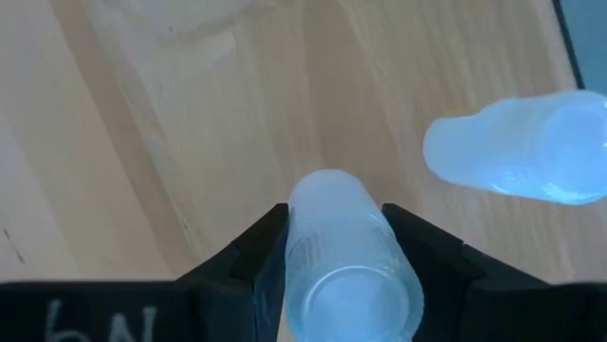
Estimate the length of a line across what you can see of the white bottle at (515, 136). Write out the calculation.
Real size ~ 3.0 cm
Edges: (515, 99), (515, 195)
Apparent size = 195 - 99 = 96 px
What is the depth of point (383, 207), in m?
0.101
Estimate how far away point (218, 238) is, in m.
0.136
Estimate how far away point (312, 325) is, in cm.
7.0
